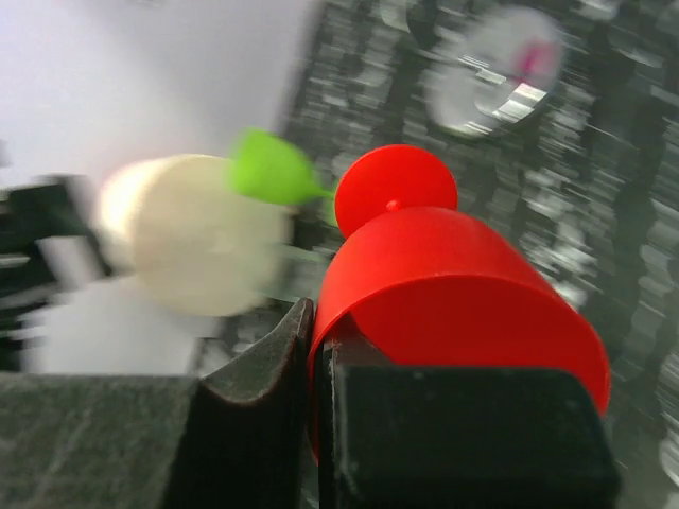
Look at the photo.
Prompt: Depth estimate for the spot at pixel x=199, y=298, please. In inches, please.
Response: Estimated at 23.0 in.

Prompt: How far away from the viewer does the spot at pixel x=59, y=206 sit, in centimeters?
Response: That's 34.2 cm.

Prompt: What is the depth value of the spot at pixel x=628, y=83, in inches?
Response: It's about 13.3 in away.

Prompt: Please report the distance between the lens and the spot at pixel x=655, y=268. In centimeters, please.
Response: About 29.7 cm.

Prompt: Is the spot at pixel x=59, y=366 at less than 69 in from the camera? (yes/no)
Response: Yes

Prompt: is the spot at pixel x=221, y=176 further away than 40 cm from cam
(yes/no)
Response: Yes

